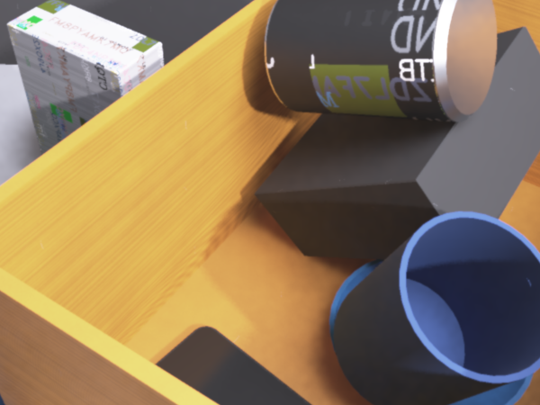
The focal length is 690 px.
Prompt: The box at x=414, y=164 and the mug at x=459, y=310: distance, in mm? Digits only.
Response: 96

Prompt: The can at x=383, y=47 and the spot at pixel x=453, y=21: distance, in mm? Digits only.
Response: 35

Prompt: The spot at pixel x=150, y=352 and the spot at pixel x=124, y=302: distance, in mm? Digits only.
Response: 41

